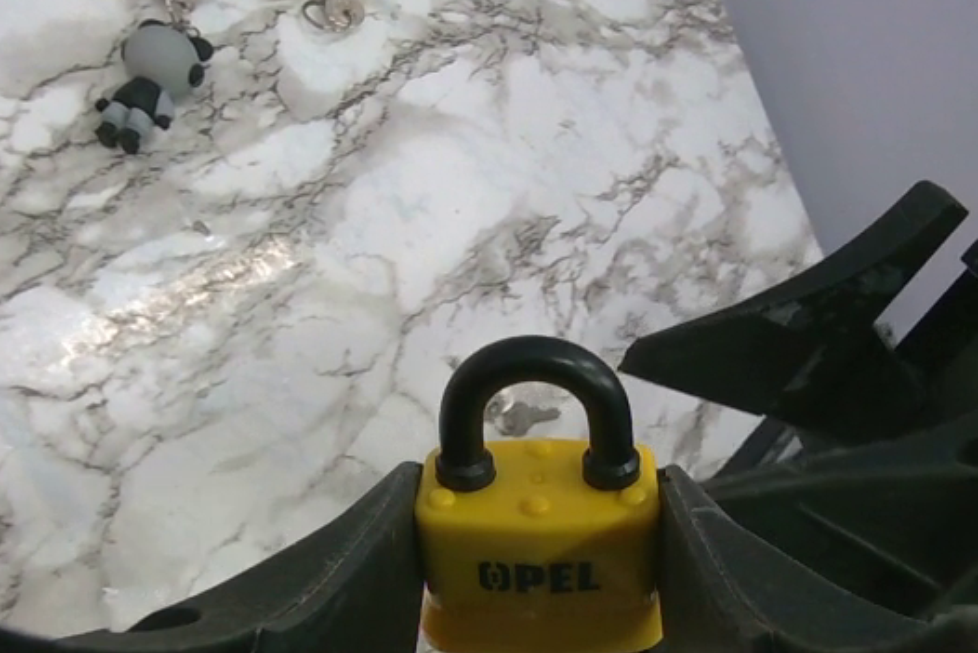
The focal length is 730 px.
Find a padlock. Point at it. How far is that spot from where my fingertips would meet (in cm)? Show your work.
Where the fingertips would meet: at (542, 482), depth ≈ 14.9 cm
Padlock: at (538, 529), depth ≈ 12.3 cm
Ahead = object depth - fingertip depth = 12.3 - 14.9 = -2.6 cm
Right of the fingertips ≈ 0.0 cm
Down from the fingertips ≈ 0.5 cm
Distance = sqrt(ahead^2 + right^2 + down^2) = sqrt((-2.6)^2 + 0.0^2 + 0.5^2) = 2.6 cm
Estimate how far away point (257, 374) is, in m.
0.311
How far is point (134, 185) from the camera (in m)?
0.289
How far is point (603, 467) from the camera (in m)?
0.128
